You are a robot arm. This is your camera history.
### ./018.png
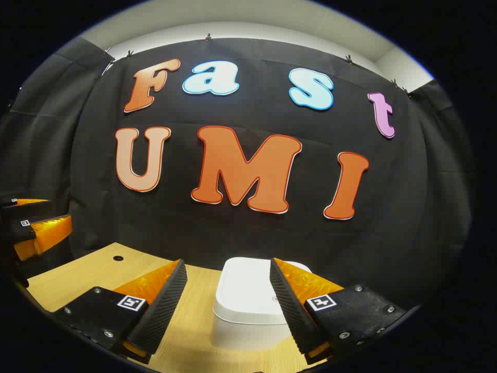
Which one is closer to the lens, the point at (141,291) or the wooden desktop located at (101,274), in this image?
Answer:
The point at (141,291)
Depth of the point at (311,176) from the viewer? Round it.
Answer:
About 0.56 m
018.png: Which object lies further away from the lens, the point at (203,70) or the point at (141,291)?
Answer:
The point at (203,70)
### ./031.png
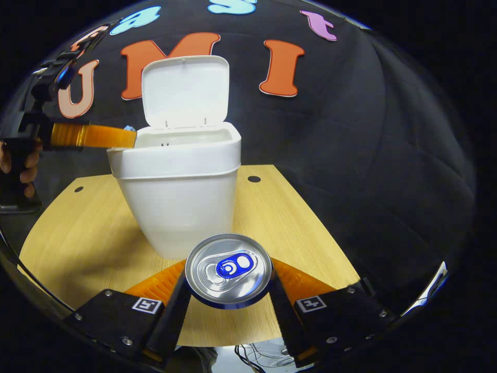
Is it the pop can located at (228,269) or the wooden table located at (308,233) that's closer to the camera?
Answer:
The pop can
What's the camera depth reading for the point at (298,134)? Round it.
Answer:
About 0.68 m
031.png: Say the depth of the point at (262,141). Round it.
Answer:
About 0.69 m
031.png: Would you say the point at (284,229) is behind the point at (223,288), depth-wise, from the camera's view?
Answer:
Yes
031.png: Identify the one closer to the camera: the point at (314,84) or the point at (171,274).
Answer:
The point at (171,274)
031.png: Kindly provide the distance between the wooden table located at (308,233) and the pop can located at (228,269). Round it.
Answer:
About 0.40 m
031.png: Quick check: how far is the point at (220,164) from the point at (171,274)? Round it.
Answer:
About 0.15 m
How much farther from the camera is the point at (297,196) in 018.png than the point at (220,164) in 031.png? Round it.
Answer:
0.36 m
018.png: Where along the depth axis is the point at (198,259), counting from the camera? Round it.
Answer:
About 0.62 m
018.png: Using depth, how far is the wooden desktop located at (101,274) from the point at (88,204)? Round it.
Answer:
About 0.39 m
